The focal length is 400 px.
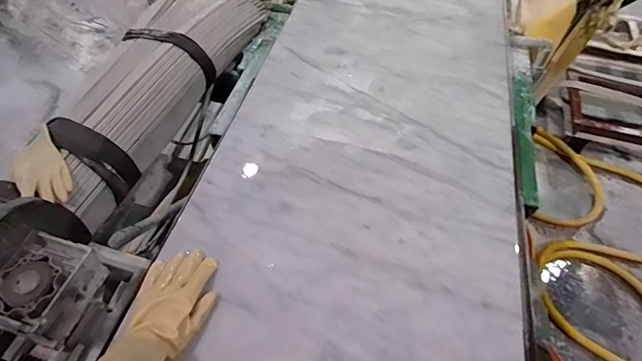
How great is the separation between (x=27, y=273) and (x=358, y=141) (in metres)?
0.637

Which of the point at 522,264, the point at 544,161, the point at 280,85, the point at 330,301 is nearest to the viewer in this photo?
the point at 330,301

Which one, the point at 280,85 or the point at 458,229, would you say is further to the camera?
the point at 280,85

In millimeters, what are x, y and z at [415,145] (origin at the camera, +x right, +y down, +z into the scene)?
(195, -74, 870)

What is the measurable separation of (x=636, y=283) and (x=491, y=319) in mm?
1169

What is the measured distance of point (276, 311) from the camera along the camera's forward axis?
644 millimetres

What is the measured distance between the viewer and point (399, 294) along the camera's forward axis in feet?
2.208

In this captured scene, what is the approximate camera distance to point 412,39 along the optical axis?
1.108 meters

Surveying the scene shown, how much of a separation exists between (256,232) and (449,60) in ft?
2.231

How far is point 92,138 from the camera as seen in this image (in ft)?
2.877

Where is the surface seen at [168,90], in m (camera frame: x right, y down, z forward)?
(-0.392, -0.230, 0.997)

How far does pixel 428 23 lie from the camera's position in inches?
46.13

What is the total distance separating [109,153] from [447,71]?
829 mm

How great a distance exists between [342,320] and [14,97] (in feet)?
5.696

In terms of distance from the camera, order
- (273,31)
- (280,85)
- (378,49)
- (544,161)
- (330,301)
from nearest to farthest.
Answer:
(330,301), (280,85), (378,49), (273,31), (544,161)

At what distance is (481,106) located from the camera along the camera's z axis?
0.950 m

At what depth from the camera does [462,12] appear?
120.9cm

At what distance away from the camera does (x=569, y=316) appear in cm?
149.2

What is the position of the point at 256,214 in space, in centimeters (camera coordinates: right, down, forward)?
(-12.0, 6.2, 74.3)

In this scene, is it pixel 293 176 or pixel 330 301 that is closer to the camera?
pixel 330 301

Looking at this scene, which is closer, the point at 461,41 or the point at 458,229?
the point at 458,229

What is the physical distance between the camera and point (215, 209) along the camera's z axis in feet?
2.414

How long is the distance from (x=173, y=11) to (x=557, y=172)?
5.420 ft
